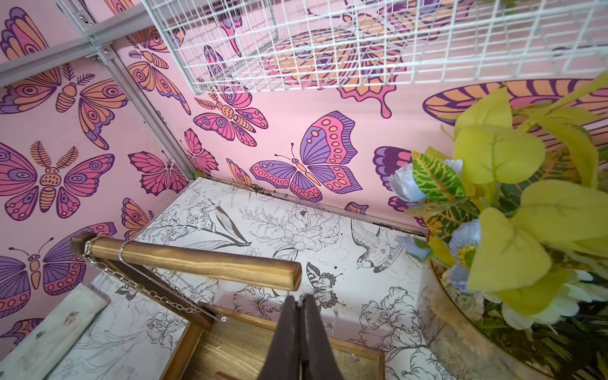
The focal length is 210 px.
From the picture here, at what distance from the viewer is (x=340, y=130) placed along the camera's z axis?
0.372 m

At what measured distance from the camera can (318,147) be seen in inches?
16.55

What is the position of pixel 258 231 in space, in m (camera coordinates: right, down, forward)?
(-0.092, 0.097, 0.493)

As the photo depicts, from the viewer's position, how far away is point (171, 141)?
677mm

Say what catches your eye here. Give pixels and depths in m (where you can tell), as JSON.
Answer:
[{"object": "ring pendant", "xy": [225, 319]}, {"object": "top bar", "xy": [197, 260], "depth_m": 0.160}]

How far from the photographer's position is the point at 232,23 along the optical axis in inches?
13.30

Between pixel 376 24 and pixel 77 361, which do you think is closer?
pixel 376 24

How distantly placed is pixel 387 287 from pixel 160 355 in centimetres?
39.5

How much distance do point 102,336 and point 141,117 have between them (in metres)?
0.507

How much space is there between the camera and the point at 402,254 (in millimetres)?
379

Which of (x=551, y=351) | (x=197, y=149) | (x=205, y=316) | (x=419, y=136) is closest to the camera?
(x=551, y=351)

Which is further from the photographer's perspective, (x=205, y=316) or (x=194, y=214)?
(x=194, y=214)

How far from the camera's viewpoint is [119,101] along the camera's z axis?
22.47 inches

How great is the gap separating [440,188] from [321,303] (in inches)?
10.93

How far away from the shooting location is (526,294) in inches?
5.94

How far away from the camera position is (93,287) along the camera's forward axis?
1.644ft

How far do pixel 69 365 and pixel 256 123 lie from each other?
1.789ft

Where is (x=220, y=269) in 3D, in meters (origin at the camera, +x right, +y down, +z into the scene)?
(-0.055, 0.055, 0.152)
